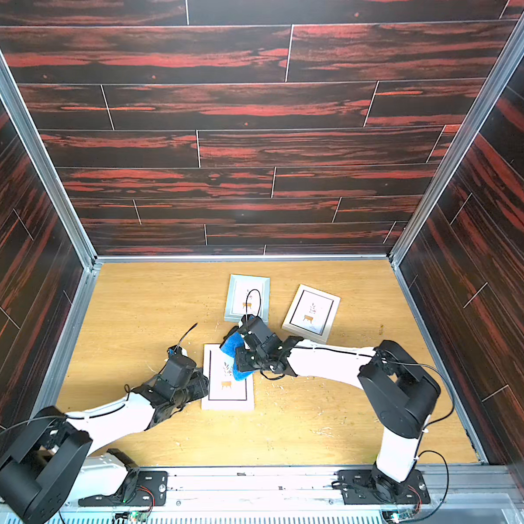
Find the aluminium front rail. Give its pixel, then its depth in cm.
(213, 494), 75.1 cm
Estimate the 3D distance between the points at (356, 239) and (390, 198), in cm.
19.1
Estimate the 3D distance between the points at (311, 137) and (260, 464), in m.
0.872
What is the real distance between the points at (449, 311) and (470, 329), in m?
0.102
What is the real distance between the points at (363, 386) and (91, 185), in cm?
95.6
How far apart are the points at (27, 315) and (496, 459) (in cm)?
129.1
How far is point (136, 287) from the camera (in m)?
1.156
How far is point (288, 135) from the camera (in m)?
0.885
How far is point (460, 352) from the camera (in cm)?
92.4
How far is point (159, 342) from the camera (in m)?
1.006
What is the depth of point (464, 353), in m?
0.908
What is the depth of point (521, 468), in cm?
73.2
